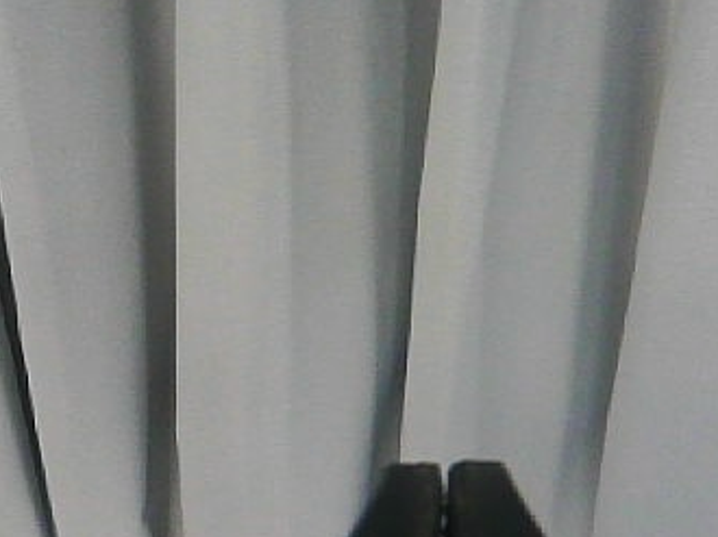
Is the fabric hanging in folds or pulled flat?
Hanging in folds
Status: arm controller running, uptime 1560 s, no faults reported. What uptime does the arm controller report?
1560 s
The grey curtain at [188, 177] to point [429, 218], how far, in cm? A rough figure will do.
12
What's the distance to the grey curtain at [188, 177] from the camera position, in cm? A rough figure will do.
55
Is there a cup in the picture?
No, there isn't.
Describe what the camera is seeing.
A pale grey curtain with vertical folds fills the view, with two dark gripper fingertips at the bottom edge.
